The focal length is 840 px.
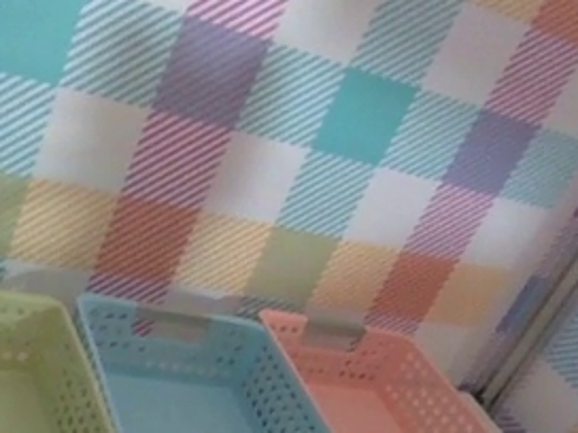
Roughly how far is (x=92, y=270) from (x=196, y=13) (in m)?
0.263

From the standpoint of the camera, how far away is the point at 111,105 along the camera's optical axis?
2.423 ft

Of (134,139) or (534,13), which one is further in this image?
(534,13)

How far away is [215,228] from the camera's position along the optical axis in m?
0.852

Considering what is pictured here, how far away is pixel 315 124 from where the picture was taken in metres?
0.842

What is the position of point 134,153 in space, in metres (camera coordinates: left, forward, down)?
(0.142, 0.772, -0.058)

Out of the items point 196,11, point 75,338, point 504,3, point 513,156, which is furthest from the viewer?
point 513,156

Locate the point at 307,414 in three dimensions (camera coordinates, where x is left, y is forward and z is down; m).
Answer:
(-0.016, 0.755, 0.181)

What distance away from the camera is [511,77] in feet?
3.012

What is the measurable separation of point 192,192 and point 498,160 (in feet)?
1.167

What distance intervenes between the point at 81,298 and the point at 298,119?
270mm

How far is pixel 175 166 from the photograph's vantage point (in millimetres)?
797

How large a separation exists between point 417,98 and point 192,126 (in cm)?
23.8

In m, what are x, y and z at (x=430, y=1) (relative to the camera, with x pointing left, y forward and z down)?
(-0.127, 0.830, -0.196)

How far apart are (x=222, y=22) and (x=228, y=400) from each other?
1.201 feet

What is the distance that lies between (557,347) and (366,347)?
30.2 cm

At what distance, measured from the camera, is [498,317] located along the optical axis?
1.113 meters

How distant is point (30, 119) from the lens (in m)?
0.712

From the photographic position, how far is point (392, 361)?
38.24 inches

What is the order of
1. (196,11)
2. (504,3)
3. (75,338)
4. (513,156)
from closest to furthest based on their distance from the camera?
(75,338) → (196,11) → (504,3) → (513,156)

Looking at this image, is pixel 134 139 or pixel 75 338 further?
pixel 134 139

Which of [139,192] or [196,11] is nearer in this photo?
[196,11]

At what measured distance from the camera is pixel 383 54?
2.747 ft
